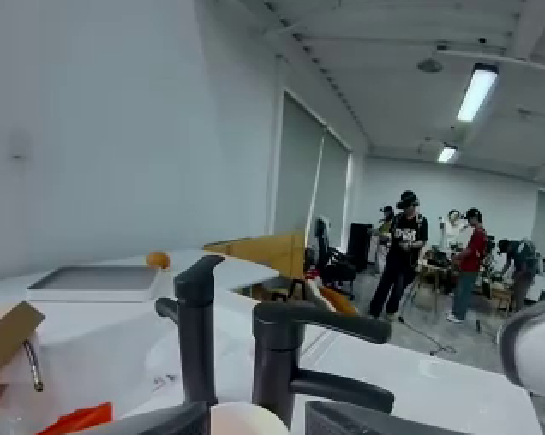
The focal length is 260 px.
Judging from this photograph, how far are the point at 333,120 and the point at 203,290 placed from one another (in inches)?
176.29

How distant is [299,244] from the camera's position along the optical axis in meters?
3.203

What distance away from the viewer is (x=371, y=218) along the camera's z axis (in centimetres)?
578.9

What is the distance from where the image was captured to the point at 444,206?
5185mm

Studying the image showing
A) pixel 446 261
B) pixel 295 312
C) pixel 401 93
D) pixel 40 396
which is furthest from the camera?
pixel 446 261

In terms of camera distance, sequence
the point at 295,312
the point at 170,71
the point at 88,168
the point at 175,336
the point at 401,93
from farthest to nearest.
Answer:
the point at 401,93, the point at 170,71, the point at 88,168, the point at 175,336, the point at 295,312

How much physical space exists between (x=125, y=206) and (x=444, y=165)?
6121 mm

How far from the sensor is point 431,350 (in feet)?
7.634

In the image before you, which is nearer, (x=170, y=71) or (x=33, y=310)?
(x=33, y=310)

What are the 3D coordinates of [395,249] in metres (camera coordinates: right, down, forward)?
(1.538, 0.352, 3.080)

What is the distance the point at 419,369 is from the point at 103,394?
549 mm

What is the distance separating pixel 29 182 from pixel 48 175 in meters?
0.086

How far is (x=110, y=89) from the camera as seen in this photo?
44.14 inches

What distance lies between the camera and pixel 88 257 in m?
1.049

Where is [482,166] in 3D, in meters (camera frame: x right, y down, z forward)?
(4.503, -1.302, 4.893)

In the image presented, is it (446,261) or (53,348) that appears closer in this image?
(53,348)

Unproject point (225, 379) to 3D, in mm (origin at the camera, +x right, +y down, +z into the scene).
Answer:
(-72, 243, 335)

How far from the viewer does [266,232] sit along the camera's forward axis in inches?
101.82

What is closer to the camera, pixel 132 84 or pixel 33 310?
pixel 33 310

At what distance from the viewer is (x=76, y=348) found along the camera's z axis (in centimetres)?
36.3

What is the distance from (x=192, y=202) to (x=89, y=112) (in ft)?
2.653

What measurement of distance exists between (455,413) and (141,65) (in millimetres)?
1775

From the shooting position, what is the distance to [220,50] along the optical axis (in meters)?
1.768
